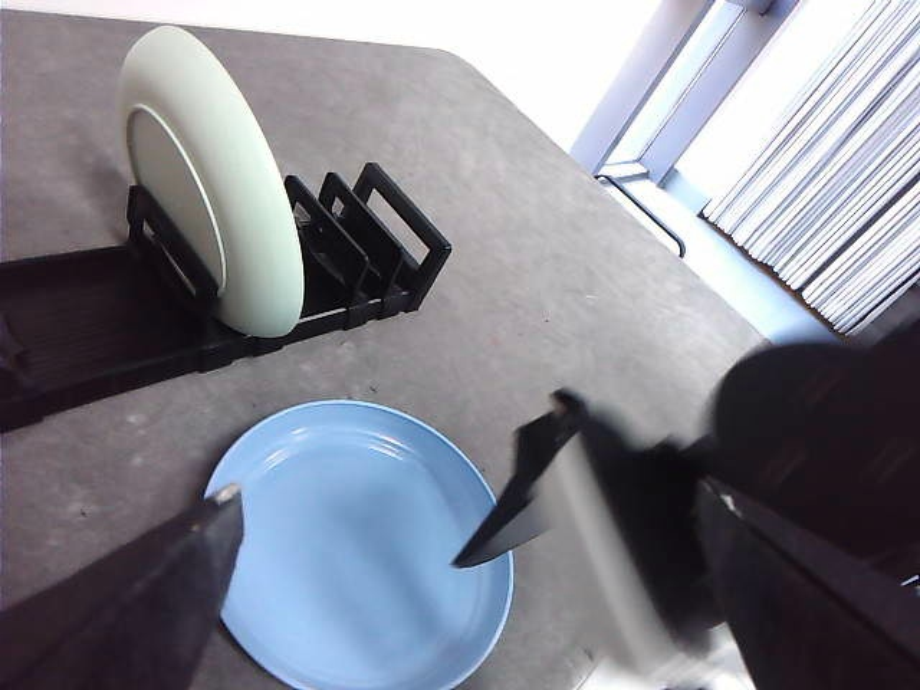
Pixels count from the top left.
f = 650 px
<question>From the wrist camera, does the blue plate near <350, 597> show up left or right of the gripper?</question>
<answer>left</answer>
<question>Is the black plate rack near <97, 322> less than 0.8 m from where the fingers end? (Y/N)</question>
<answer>Y</answer>
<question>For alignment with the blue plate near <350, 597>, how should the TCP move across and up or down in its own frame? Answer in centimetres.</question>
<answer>left by 7.4, down by 21.0</answer>
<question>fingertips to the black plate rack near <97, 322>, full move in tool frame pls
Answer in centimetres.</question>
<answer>left by 25.4, down by 7.0, forward by 31.6</answer>
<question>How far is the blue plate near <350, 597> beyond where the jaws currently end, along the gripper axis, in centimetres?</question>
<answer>21.2</answer>
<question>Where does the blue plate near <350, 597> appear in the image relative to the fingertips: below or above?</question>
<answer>below</answer>
